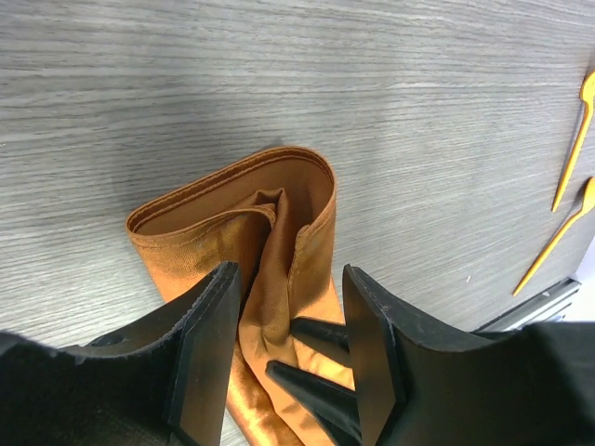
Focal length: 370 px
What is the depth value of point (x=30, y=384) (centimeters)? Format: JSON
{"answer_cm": 3.7}
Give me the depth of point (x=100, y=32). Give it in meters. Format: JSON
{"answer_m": 0.124}
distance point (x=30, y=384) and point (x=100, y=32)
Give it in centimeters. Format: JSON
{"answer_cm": 12.7}
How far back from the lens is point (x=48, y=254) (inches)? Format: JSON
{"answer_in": 5.7}
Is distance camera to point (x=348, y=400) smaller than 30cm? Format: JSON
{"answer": true}
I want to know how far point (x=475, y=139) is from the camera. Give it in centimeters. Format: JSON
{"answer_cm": 27.7}
